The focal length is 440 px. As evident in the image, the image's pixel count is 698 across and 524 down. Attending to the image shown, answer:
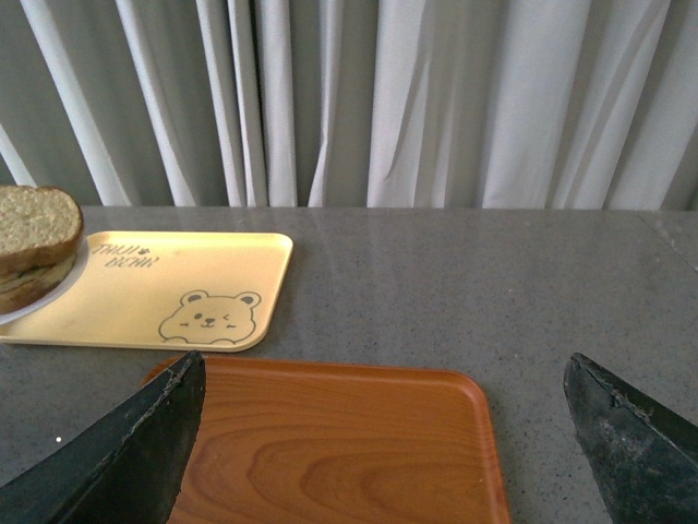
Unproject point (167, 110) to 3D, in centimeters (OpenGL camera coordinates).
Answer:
(-26.8, 23.0, -63.7)

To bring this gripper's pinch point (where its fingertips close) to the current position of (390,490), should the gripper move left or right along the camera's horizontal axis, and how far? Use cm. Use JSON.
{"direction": "right", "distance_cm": 2.3}

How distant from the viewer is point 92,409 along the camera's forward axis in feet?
1.264

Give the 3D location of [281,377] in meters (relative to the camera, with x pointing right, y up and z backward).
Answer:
(-0.063, -0.103, -0.407)

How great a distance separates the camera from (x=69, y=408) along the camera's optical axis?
1.266ft

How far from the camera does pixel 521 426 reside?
360 mm

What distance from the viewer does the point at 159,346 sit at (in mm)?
443

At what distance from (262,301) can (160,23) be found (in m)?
0.411

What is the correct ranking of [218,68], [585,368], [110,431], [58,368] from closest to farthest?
[110,431] < [585,368] < [58,368] < [218,68]

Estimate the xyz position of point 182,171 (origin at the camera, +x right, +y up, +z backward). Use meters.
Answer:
(-0.267, 0.152, -0.695)

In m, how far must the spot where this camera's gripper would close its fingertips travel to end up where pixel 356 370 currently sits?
0.313

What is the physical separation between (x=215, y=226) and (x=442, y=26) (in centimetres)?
42.2

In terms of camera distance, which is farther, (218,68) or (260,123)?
(260,123)

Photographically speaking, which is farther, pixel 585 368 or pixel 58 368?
pixel 58 368

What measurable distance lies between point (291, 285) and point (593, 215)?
1.600 ft

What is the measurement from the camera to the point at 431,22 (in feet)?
1.742

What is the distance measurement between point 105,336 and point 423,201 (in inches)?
19.09

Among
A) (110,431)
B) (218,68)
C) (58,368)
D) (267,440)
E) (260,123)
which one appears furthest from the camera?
(260,123)

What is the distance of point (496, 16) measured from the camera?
0.554 m

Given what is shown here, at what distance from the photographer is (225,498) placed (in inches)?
12.29

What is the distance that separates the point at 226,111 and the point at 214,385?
408mm

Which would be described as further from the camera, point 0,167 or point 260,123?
point 0,167

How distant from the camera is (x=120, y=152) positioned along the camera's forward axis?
0.702 meters

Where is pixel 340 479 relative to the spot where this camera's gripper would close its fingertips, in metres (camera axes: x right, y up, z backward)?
(-0.014, -0.136, -0.221)

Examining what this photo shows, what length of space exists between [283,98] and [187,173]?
0.210m

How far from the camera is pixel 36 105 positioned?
68.0cm

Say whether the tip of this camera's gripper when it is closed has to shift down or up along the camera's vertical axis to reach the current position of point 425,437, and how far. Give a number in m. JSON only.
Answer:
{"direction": "down", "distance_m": 0.116}
